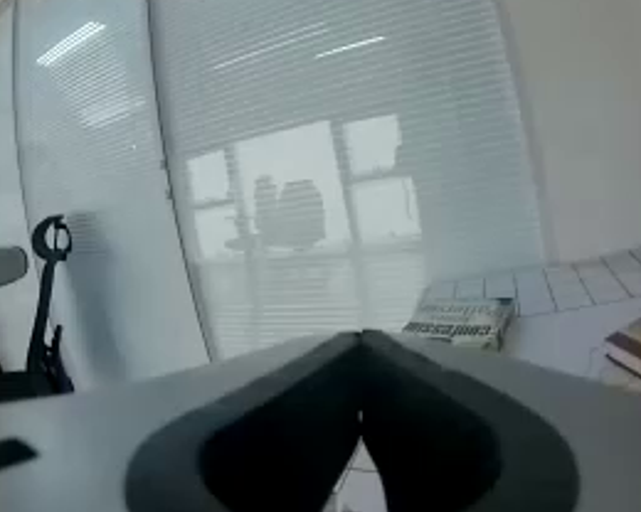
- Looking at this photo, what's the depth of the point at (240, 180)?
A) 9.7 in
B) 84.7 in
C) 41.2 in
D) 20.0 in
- C)
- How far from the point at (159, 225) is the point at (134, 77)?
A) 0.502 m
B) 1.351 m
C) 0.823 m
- A)
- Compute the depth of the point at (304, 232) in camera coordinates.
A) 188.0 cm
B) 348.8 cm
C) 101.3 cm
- C)
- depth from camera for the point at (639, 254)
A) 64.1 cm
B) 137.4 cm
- A)
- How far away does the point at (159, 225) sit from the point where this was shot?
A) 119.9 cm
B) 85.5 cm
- A)
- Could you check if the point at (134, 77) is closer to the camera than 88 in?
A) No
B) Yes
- B)
